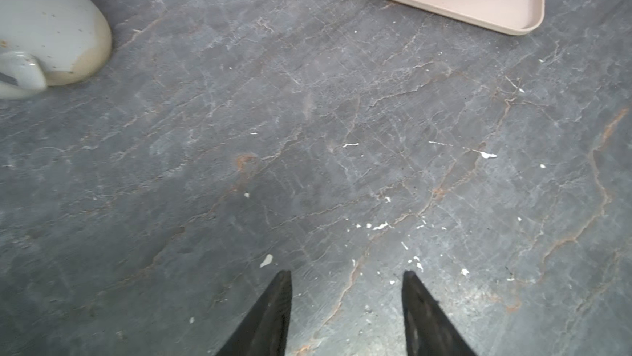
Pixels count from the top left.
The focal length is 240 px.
Based on the image, should the gripper go left or right to retreat from the white mug at (71, 55)?
A. right B. left

A

Would a 8.2 cm advance of the gripper leave its fingertips short of the spot where they're even with the white mug at (71, 55)?
A. Yes B. No

A

